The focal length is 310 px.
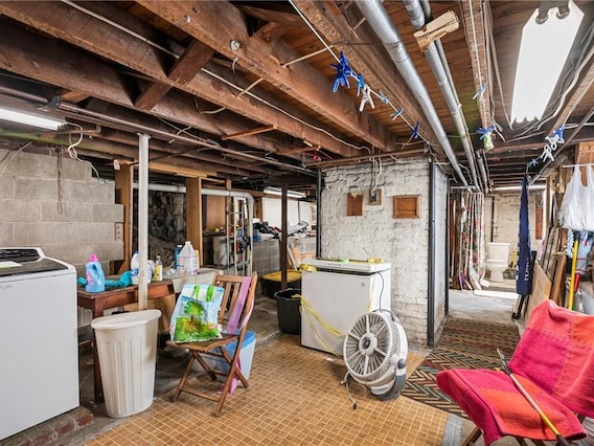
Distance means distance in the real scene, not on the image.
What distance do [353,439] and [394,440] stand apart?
26 centimetres

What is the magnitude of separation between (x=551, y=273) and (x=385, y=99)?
9.26 feet

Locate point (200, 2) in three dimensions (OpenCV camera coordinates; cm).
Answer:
(-37, -84, 119)

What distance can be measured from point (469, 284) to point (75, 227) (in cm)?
708

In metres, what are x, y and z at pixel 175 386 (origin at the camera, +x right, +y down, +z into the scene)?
(-1.03, 1.38, 2.62)

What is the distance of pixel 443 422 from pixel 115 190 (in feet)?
13.6

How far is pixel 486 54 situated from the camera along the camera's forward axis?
1412 millimetres

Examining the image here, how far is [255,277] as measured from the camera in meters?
2.68

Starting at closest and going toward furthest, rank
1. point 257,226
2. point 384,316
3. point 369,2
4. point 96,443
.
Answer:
point 369,2
point 96,443
point 384,316
point 257,226

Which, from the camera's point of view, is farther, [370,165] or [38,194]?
[370,165]

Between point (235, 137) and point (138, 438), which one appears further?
point (235, 137)

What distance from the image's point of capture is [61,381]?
2.04 metres

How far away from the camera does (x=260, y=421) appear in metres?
2.17

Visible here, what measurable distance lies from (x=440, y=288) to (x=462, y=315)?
84 centimetres

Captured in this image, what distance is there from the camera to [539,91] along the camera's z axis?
1.56 meters

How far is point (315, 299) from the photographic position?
3.36 meters

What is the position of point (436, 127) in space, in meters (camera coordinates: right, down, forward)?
(0.98, -0.67, 2.19)

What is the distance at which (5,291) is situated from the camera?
1.81m

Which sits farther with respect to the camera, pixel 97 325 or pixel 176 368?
pixel 176 368

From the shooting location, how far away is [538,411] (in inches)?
58.6

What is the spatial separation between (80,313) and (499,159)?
5.38 meters

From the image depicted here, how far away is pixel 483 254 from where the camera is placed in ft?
25.5

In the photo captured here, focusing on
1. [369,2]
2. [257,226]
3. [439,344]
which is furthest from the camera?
[257,226]
